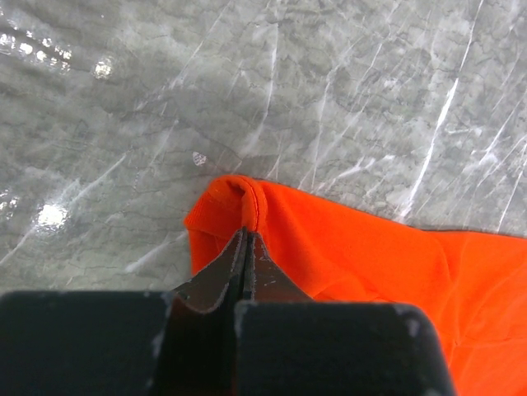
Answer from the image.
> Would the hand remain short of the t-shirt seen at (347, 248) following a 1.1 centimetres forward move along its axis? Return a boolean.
True
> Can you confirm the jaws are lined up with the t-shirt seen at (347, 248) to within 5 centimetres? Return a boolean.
False
